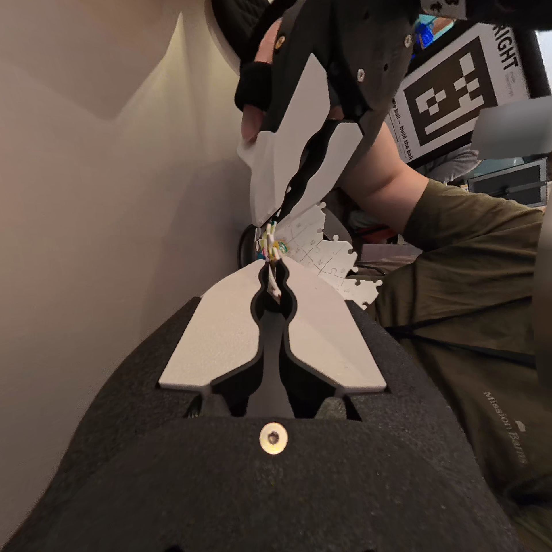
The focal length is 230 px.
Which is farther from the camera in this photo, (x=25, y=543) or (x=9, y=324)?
(x=9, y=324)

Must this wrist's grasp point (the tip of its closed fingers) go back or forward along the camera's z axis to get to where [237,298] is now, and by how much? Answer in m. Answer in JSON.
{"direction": "back", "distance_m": 0.049}

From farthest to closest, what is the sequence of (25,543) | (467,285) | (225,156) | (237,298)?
(467,285) → (225,156) → (237,298) → (25,543)

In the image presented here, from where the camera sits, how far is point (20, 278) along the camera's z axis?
103 millimetres

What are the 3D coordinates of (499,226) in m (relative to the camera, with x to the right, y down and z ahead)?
(0.334, -0.074, 0.346)

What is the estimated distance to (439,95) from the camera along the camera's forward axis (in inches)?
22.14

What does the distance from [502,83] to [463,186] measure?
136.9cm

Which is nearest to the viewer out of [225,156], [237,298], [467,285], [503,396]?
[237,298]

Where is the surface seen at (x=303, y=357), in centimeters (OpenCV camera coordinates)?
(0.8, 2.5, 7.1)

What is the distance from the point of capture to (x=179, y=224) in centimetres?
16.5

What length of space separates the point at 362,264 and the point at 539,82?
502 millimetres

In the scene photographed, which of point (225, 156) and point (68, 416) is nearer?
point (68, 416)

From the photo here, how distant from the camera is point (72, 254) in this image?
118 millimetres

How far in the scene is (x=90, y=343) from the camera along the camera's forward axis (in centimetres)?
11.6

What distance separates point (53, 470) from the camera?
0.098 meters

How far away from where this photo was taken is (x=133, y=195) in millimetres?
146

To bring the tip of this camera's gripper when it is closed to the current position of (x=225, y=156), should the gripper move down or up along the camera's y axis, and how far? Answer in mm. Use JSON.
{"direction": "up", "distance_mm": 102}

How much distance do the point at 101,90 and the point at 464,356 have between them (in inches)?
18.23

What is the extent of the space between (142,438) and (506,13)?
0.652ft

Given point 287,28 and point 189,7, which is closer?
point 287,28

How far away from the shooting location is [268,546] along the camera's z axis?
3.7 cm

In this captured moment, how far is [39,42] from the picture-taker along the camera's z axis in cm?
12.6

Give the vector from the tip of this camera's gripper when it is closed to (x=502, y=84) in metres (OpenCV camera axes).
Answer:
(0.483, -0.398, 0.349)

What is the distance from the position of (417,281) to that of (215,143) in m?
0.368

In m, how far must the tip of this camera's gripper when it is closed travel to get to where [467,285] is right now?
0.360

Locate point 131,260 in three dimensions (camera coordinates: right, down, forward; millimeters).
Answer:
(-86, -9, 137)

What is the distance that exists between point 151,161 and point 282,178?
94 mm
